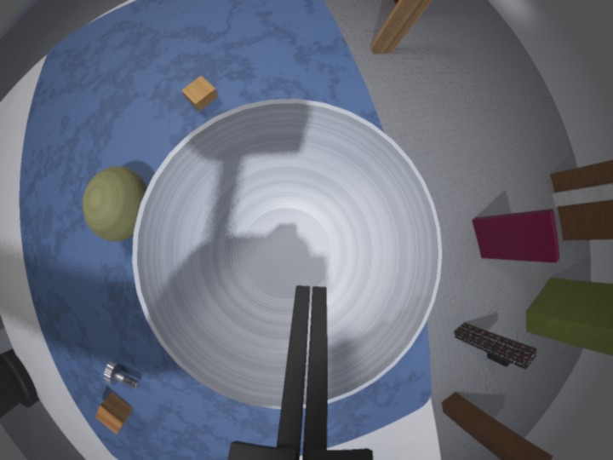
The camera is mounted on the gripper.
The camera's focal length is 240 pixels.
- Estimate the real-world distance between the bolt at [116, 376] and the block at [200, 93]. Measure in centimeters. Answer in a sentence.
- My estimate is 26.7 centimeters.
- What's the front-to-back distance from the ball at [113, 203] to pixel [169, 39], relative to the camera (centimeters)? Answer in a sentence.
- I'd say 5.6 centimeters.
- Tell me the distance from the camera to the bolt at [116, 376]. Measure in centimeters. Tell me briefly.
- Somewhere near 14.0 centimeters.
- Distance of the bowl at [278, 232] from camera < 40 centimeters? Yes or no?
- yes
